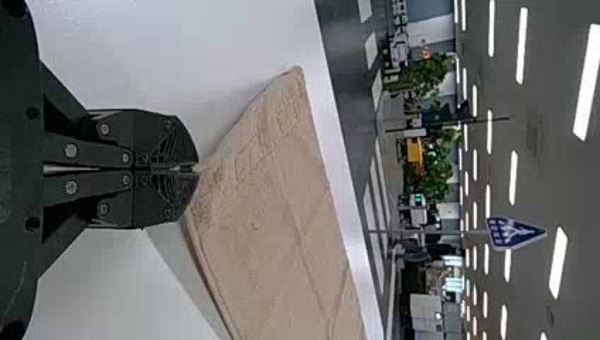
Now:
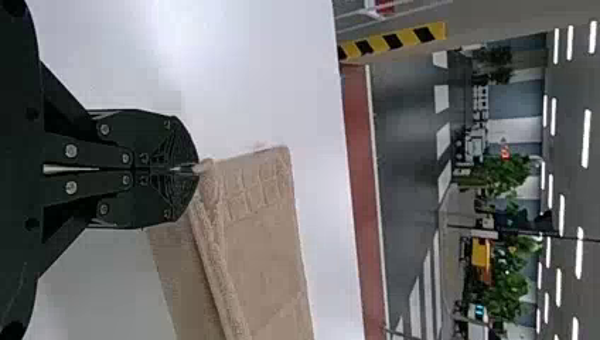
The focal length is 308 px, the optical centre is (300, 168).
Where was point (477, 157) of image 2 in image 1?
[403, 62]
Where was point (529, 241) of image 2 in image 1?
[451, 131]
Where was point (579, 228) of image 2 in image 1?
[489, 111]
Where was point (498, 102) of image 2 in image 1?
[414, 4]
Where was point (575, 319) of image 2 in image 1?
[488, 185]
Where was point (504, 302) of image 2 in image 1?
[436, 186]
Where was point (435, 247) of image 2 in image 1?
[377, 152]
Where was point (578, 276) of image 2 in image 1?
[489, 152]
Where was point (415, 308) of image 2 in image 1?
[368, 208]
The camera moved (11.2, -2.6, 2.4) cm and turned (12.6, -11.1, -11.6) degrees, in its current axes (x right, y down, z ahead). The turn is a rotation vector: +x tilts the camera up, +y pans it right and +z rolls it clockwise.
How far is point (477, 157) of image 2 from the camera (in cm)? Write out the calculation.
In image 1: (403, 62)
Lens distortion: small
Corrected for the turn = (403, 62) rotated by (-12.6, 11.1, 11.6) degrees = (482, 157)
Shift in x = 482 - 477 = 5 px, too small to triangulate
Estimated depth: about 860.4 cm
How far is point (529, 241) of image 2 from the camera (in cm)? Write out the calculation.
In image 1: (451, 131)
Lens distortion: small
Corrected for the turn = (451, 131) rotated by (-12.6, 11.1, 11.6) degrees = (534, 241)
Shift in x = 534 - 529 = 5 px, too small to triangulate
Estimated depth: about 1013.8 cm
